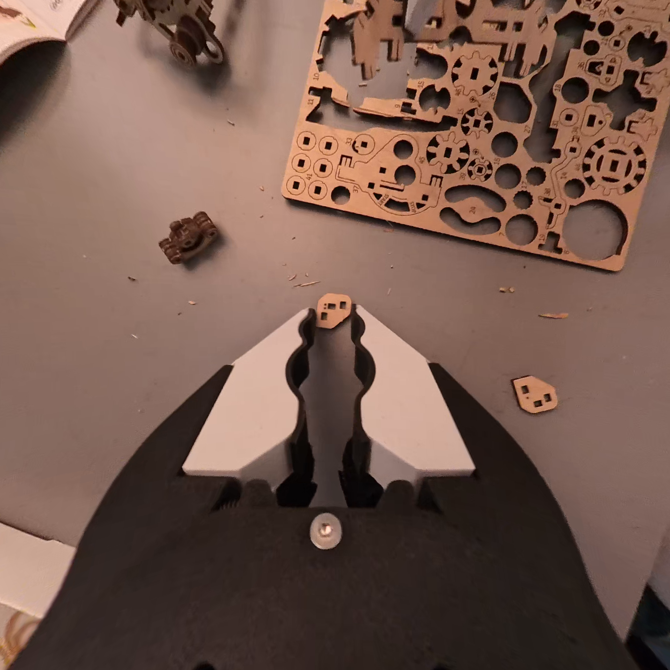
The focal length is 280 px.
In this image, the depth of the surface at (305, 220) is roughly 15.7 cm.
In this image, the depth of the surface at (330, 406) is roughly 15.7 cm.
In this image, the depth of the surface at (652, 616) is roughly 26.4 cm.
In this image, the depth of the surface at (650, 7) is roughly 14.0 cm.
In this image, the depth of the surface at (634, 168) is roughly 14.2 cm.
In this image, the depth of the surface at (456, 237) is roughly 15.2 cm.
